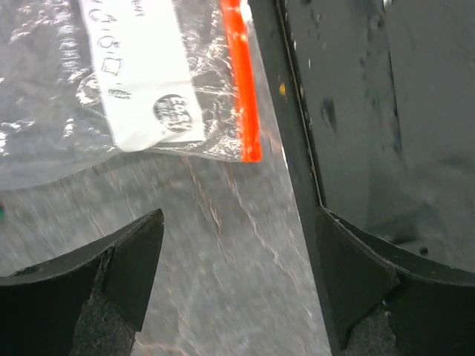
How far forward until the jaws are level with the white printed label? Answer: 6.9 centimeters
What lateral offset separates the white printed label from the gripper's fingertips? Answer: 5.4 centimeters to the left
